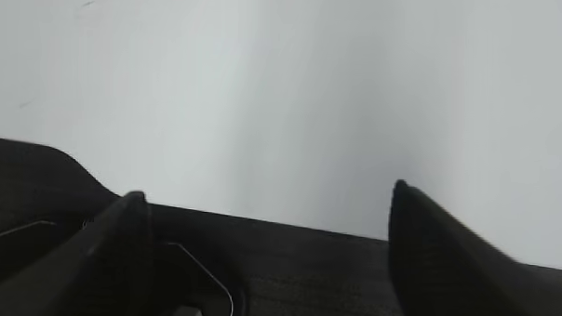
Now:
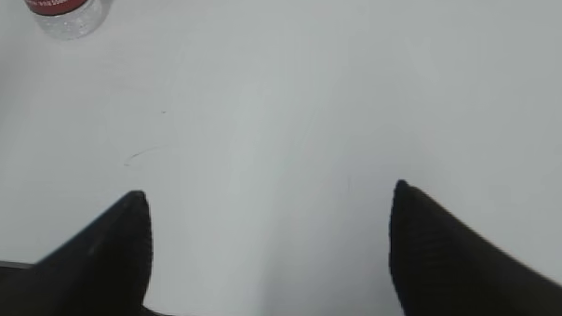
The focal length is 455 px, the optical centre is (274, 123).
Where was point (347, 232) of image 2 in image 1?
[348, 119]
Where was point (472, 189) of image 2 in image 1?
[503, 77]
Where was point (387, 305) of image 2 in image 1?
[382, 202]
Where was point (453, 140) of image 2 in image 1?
[494, 13]
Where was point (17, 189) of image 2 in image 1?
out of view
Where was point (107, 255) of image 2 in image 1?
on the gripper
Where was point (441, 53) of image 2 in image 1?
out of view
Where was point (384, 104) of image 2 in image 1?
out of view
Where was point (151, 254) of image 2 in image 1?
on the gripper
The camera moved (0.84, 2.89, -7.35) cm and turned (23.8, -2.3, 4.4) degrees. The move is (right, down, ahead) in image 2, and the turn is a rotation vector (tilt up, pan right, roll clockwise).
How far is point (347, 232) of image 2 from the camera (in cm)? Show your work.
Same point in image 1: (348, 119)
Lens distortion: small
With the camera's turn undone = (348, 119) rotated by (-23.8, 2.3, -4.4) degrees = (382, 312)
Parallax in y = 312 - 232 = 80 px
Pixels from centre = 312 - 123 = 189 px
Depth = (focal length · move down - pixels from centre · move ahead) / parallax = (455 · 2.89 - 189 · (-7.35)) / 80 = (1314.95 - (-1389.15)) / 80 = 2704.1 / 80 = 33.8 cm
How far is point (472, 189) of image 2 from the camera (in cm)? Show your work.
Same point in image 1: (503, 77)
Lens distortion: small
With the camera's turn undone = (503, 77) rotated by (-23.8, 2.3, -4.4) degrees = (539, 252)
Parallax in x = 539 - 472 = 67 px
Pixels from centre = 539 - 274 = 265 px
Depth = (focal length · move right - pixels from centre · move ahead) / parallax = (455 · 0.84 - 265 · (-7.35)) / 67 = (382.2 - (-1947.75)) / 67 = 2329.95 / 67 = 34.8 cm
